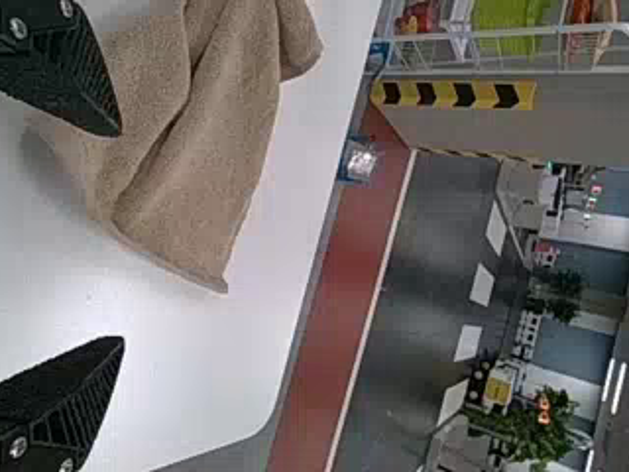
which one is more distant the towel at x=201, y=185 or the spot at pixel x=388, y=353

spot at pixel x=388, y=353

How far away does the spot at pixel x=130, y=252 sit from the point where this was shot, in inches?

12.5

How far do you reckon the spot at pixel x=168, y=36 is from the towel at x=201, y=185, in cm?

11.9

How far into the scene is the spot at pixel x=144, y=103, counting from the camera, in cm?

27.6

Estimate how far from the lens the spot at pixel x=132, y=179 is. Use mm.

297

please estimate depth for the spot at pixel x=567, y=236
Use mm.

11705

